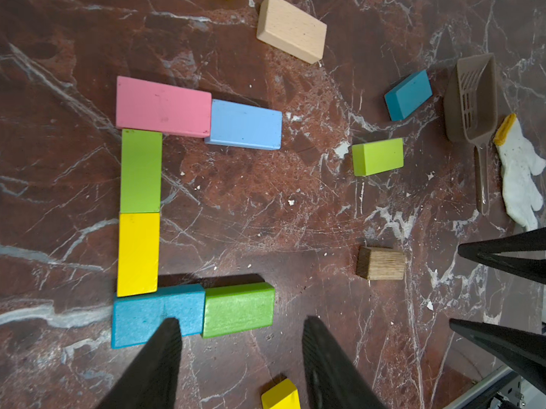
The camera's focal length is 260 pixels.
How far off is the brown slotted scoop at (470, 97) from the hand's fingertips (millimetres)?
Something like 449 mm.

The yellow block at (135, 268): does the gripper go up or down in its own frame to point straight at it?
It's down in the gripper's frame.

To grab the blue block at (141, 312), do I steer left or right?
From what I can see, left.

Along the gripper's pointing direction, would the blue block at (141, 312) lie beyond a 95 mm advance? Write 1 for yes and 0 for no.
0

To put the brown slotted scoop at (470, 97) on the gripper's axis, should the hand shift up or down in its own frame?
It's up in the gripper's frame.

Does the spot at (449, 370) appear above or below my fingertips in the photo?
The spot at (449, 370) appears below the fingertips in the photo.

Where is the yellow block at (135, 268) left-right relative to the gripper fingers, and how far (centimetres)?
6.9 cm left, roughly.

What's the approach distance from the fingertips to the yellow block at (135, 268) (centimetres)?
That'd be 6.4 cm.

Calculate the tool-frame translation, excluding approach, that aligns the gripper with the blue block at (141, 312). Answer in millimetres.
Move 66 mm left and 57 mm down.

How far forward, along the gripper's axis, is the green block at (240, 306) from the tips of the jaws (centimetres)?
It's 7.6 cm.

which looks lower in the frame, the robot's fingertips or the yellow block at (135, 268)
In the frame, the robot's fingertips appear lower than the yellow block at (135, 268).

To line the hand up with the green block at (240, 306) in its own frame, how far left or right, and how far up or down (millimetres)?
You'd move 2 mm left and 80 mm down.

